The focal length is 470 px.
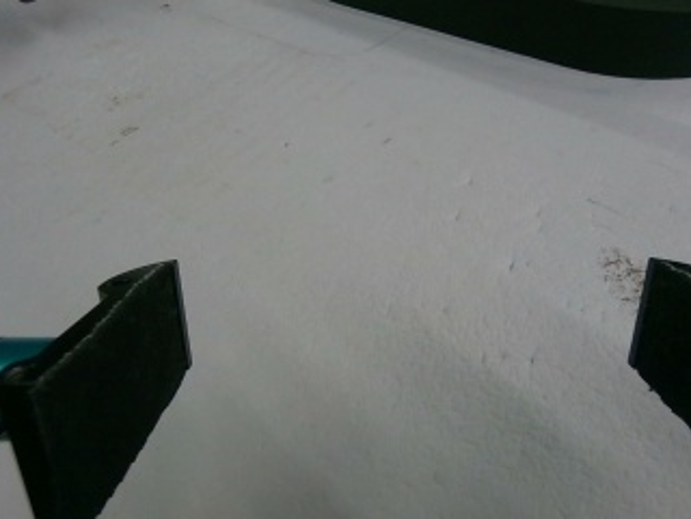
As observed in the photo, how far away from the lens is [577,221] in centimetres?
16.0

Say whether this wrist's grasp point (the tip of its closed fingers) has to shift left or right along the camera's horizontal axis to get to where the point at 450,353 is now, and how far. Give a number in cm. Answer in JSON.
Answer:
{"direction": "right", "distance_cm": 1.9}

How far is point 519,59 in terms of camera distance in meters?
0.228

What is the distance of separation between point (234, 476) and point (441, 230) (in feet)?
0.332

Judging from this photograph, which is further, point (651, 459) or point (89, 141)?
point (89, 141)

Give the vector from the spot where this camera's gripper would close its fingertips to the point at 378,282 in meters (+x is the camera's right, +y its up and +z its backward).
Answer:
(-0.001, -0.001, -0.042)

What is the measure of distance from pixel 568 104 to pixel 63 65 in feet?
0.926

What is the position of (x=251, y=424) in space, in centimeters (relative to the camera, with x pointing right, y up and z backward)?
(-2.6, -4.5, -13.0)

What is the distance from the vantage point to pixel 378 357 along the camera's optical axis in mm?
138

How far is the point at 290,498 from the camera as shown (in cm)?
11.7

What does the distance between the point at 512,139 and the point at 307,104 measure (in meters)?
0.096

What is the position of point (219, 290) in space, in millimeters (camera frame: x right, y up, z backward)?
(-43, -11, -161)

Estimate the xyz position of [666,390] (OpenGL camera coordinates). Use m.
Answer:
(0.059, -0.024, -0.084)

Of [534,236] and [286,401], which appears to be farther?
[534,236]

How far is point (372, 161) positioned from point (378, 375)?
9.4 cm

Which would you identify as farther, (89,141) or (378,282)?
(89,141)

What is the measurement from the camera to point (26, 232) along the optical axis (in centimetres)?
19.2

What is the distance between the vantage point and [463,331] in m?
0.139

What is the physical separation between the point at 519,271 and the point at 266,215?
0.094m

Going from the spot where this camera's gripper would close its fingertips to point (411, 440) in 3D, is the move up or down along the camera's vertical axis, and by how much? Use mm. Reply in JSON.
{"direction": "down", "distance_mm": 41}

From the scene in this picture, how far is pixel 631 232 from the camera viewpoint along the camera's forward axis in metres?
0.155

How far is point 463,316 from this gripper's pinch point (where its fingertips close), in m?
0.040

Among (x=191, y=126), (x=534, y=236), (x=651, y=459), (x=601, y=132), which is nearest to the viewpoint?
(x=651, y=459)

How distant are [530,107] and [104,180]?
0.620 feet

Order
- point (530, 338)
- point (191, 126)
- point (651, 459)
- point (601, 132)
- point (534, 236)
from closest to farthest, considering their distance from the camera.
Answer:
point (651, 459) < point (530, 338) < point (534, 236) < point (601, 132) < point (191, 126)

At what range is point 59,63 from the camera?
11.23 inches

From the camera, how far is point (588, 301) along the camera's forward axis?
0.140 meters
